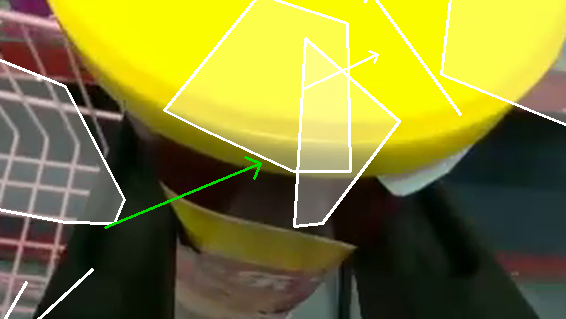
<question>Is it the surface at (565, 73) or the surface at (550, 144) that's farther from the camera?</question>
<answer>the surface at (550, 144)</answer>
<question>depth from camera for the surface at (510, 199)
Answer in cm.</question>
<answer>around 107.3 cm</answer>
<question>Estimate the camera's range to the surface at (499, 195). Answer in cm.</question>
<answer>around 107.1 cm</answer>
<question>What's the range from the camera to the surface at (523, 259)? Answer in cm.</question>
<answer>around 104.1 cm</answer>
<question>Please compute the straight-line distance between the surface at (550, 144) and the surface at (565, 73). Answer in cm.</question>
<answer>around 50.7 cm</answer>
